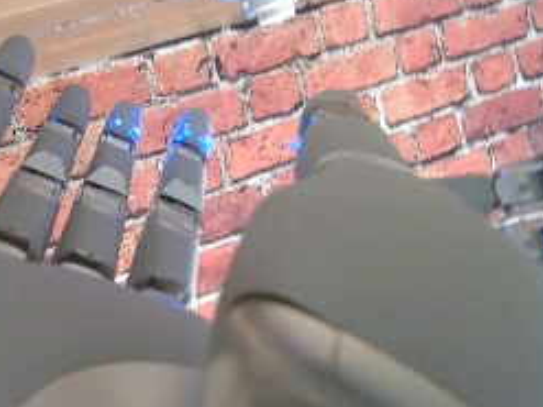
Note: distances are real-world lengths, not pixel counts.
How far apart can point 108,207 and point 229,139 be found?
2.063ft

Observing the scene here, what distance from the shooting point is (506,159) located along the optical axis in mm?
1029

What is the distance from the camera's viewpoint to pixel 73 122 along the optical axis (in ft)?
0.429

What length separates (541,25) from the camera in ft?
3.474

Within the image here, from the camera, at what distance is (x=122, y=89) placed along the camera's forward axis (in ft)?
2.124

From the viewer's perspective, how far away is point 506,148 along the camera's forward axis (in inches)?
40.44

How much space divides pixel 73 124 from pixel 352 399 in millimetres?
109

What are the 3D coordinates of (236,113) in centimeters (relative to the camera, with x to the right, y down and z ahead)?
(-5.6, -12.5, 74.1)

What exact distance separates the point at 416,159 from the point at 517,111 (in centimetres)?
23.8

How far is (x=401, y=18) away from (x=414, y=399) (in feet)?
3.003

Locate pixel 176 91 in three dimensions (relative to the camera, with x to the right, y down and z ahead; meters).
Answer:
(-0.136, -0.150, 0.690)

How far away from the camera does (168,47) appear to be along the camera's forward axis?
0.679m

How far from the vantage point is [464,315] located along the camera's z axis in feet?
0.179

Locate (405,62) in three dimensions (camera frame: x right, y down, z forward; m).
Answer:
(0.207, -0.221, 0.899)

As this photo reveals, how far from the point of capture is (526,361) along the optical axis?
0.055 m

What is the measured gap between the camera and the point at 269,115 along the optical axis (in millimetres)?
770
